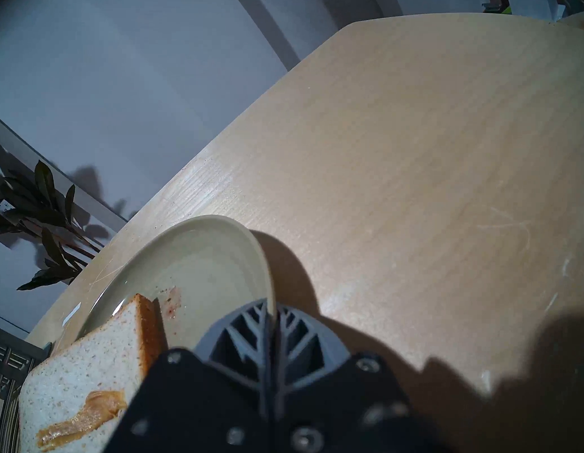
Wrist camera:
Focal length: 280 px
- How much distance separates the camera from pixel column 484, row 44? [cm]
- I'd estimate 16.6 centimeters.
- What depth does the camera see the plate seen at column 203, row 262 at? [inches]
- Depth: 6.6 inches.
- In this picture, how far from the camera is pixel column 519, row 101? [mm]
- I'd estimate 125 millimeters.
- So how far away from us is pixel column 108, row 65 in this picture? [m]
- Its depth is about 1.192 meters.
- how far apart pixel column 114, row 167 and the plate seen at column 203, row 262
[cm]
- roughly 163.8 centimeters
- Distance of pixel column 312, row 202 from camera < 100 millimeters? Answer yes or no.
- No
